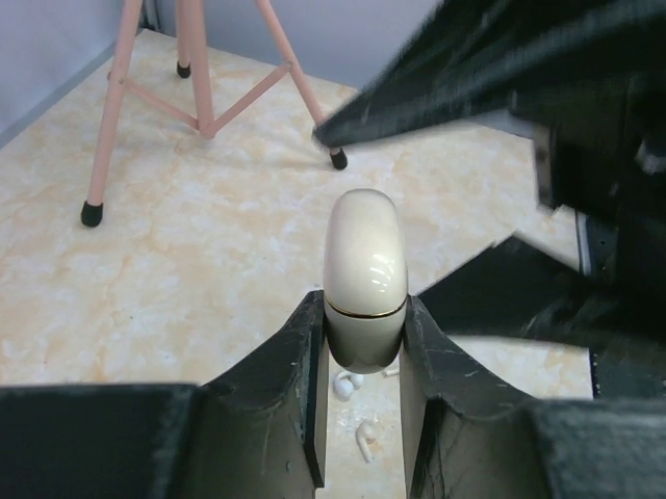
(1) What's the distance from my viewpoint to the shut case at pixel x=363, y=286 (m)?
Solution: Looks like 0.111 meters.
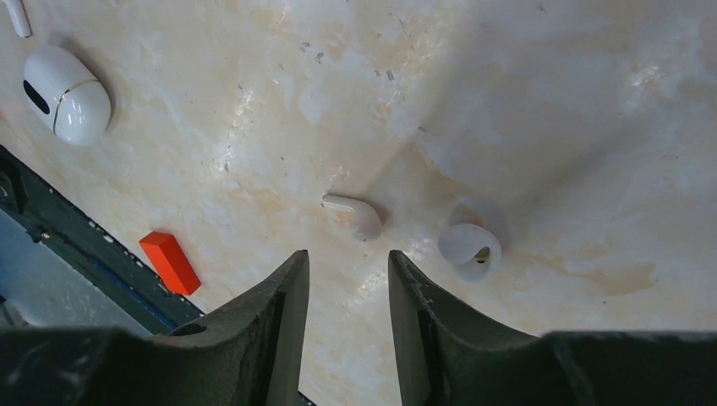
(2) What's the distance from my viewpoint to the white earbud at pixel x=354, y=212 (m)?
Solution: Looks like 0.168 meters.
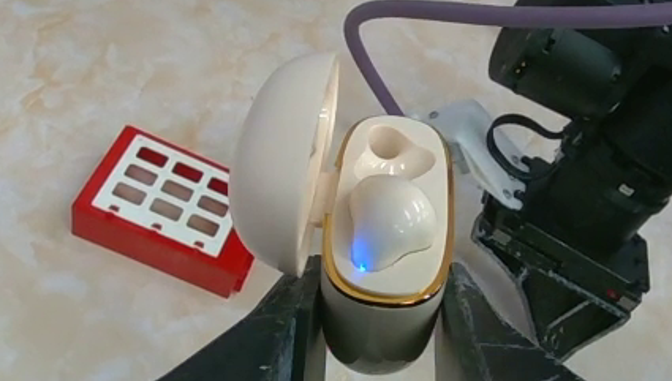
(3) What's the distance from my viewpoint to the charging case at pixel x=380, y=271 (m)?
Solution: Looks like 0.112 meters.
